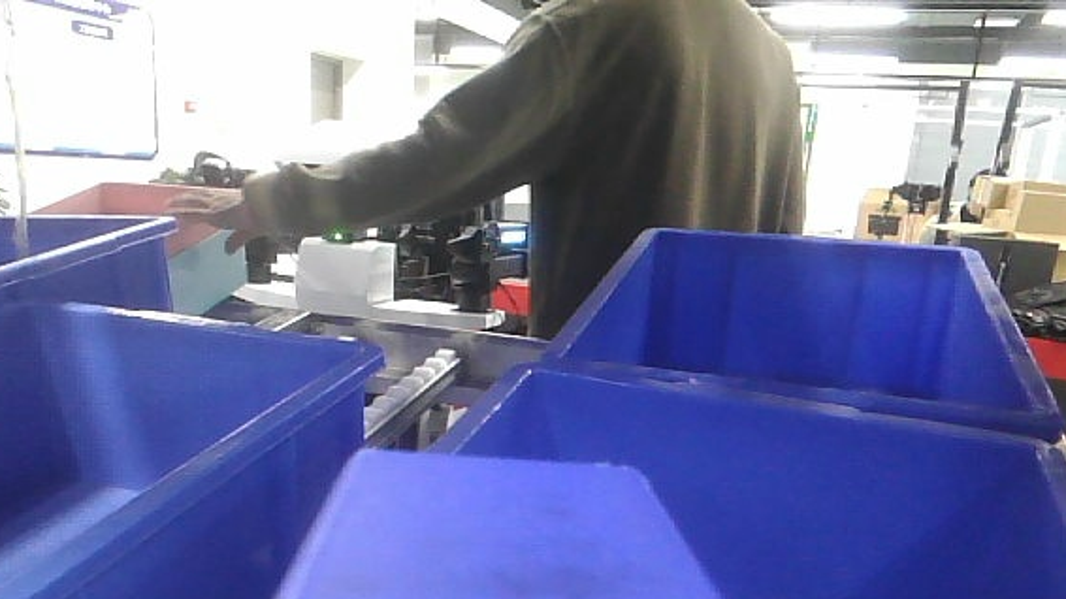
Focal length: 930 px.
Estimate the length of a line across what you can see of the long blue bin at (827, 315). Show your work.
Actual size ≈ 36.4 cm
Opposite edges: (603, 281), (1027, 347)
Apparent size = √((1027 - 603)² + (347 - 281)²) = 429 px
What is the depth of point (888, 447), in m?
0.610
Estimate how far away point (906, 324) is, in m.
1.035
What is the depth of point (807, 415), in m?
0.621
